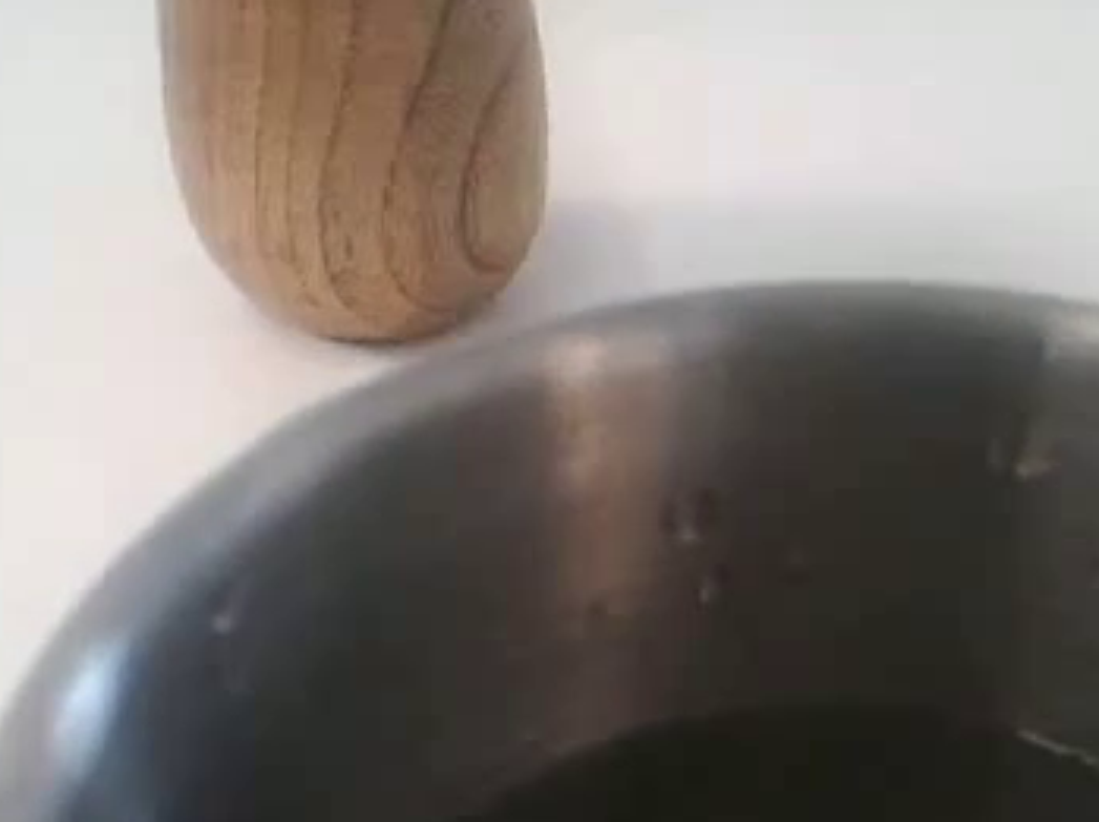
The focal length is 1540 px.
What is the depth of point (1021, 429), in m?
0.103
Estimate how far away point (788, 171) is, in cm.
41.2
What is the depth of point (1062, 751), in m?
0.118
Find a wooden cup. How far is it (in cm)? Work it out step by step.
Pixel: (354, 83)
Edges: (171, 137), (543, 137)
Size in the image = 543 - 171 = 372 px
True size ≈ 7.2 cm
Distance = focal length × true size / size in the image = 1540 × 7.2 / 372 = 29.8 cm
